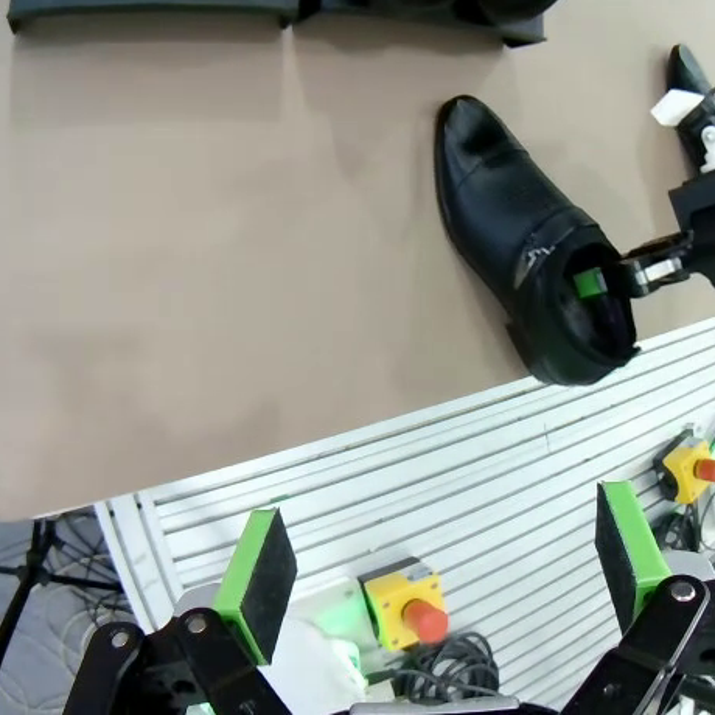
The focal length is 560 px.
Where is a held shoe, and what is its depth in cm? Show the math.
Location: (516, 224)
Edge pixels: (472, 271), (579, 207)
Span in the image = sqrt((579 - 472)**2 + (271 - 207)**2) = 125 px
Physical span ~ 10.5 cm
Distance from the camera = focal length * physical span / span in the image = 560 * 10.5 / 125 = 47.0 cm
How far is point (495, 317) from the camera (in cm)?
50.4
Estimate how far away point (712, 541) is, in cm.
88.3
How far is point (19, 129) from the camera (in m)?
0.305
